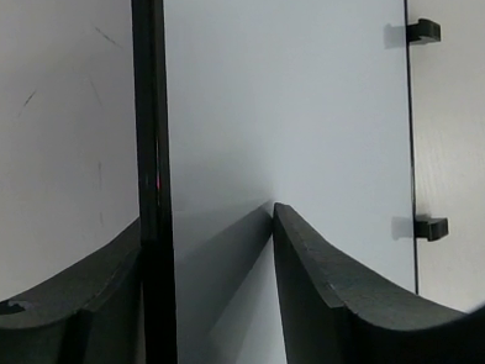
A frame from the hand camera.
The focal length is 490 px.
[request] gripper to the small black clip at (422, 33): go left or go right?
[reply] Right.
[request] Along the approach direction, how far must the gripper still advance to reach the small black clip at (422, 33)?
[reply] 0.214m.
